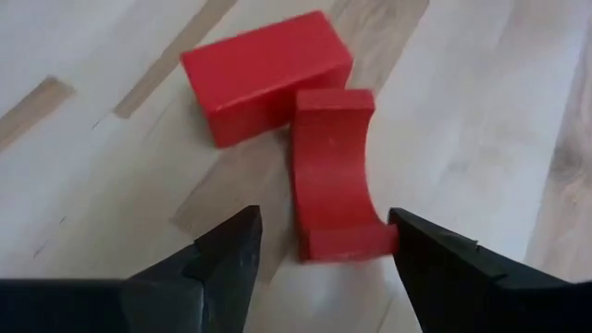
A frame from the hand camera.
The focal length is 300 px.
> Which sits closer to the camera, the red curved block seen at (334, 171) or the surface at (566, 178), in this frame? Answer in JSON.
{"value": "red curved block seen at (334, 171)"}
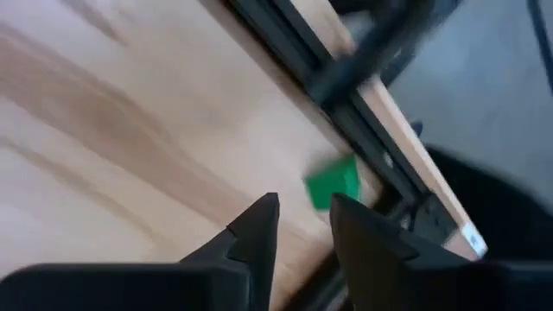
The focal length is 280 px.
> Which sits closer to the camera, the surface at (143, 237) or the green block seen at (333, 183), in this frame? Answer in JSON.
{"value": "surface at (143, 237)"}
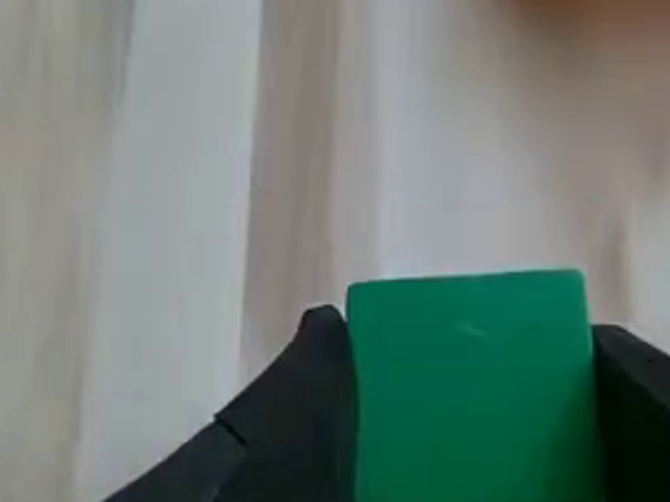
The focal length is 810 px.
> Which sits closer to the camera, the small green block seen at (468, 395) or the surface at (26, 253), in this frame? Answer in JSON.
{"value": "small green block seen at (468, 395)"}
